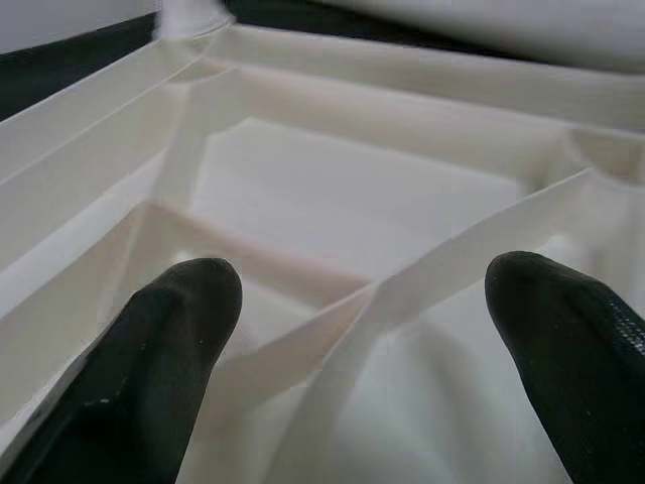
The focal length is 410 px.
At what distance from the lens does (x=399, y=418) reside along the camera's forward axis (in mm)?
123

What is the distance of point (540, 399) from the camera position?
81 mm

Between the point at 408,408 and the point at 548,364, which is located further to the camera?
the point at 408,408

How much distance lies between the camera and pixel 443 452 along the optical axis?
0.377 ft

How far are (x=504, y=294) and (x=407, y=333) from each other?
0.164ft

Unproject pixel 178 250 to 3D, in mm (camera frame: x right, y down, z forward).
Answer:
(-56, 3, 158)

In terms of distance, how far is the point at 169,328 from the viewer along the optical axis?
0.07 m

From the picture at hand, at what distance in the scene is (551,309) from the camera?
0.08 metres

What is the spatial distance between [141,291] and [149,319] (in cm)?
1.1

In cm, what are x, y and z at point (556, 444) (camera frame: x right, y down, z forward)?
(4.2, 3.7, 7.5)

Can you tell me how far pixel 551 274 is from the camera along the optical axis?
0.08m

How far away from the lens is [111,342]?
63 mm

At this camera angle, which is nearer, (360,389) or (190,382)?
(190,382)

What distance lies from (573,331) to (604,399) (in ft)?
0.04

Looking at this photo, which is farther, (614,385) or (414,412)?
(414,412)

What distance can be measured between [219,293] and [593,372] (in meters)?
0.07

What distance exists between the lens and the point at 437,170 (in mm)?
196
